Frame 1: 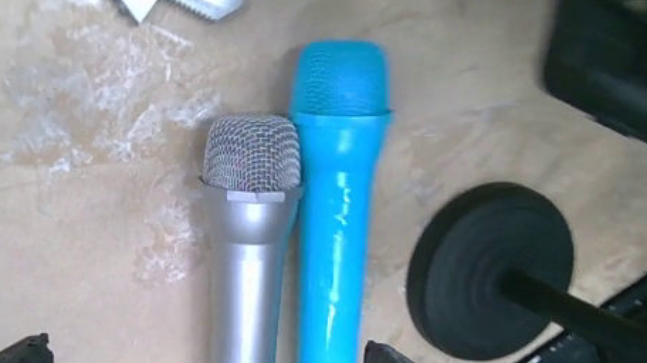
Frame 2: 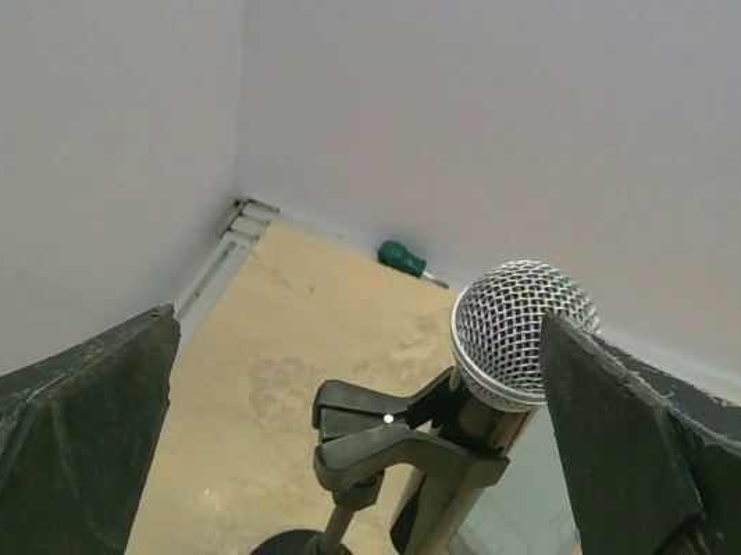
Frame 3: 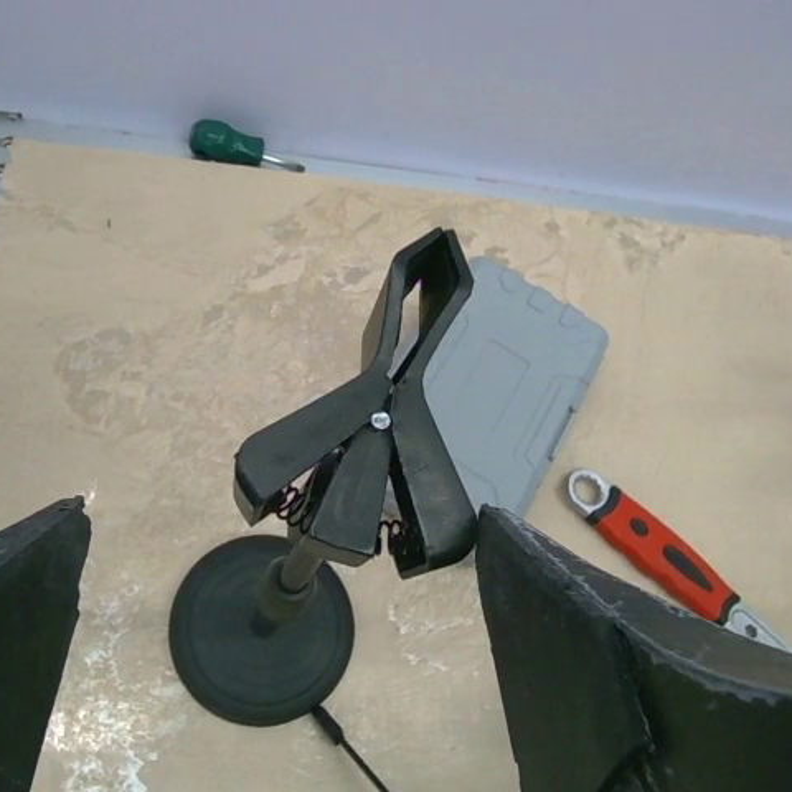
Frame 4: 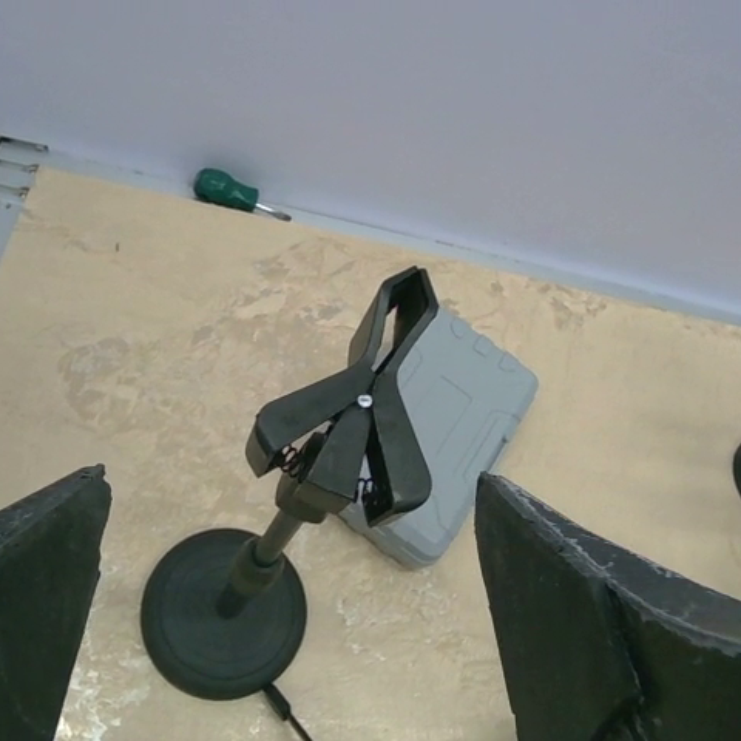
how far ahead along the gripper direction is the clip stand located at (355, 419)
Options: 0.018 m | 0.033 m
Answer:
0.033 m
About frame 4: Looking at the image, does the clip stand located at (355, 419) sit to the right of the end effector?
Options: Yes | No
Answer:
Yes
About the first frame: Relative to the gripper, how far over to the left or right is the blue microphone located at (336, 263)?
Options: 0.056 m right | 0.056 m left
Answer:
0.056 m right
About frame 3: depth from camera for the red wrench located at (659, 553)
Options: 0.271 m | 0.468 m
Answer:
0.468 m
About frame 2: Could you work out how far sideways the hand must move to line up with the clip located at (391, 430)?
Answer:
0.008 m right
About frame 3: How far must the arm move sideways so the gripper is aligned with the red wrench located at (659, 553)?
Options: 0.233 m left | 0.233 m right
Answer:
0.233 m right
